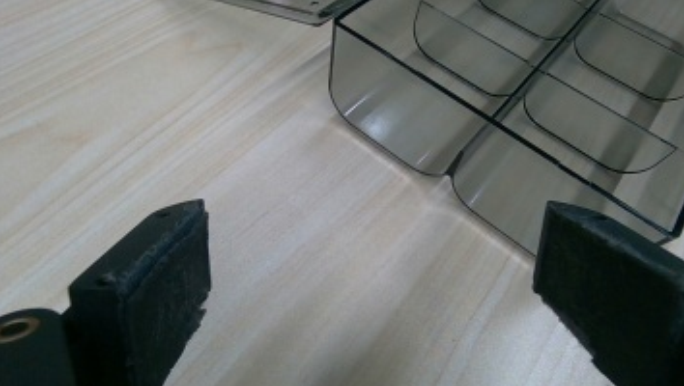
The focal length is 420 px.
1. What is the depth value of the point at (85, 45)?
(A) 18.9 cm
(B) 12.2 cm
(A)
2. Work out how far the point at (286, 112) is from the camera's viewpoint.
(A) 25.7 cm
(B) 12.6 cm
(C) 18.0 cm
(C)
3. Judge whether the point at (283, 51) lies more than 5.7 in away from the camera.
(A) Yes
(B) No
(A)
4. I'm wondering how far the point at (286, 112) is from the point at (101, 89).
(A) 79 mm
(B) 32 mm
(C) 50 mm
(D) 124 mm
(A)
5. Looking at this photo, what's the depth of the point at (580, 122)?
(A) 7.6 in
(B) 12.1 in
(A)
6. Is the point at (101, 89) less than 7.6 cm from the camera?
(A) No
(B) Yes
(A)
